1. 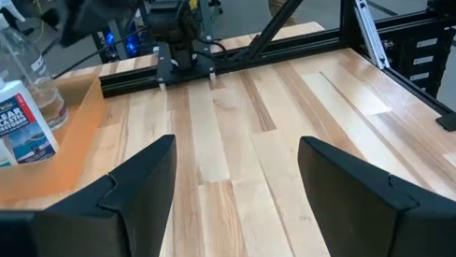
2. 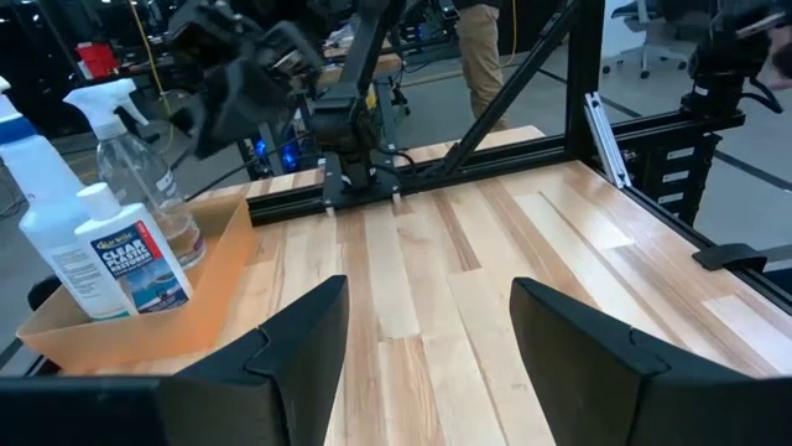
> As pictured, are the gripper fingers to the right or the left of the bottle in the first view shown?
Right
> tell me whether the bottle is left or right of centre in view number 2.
Left
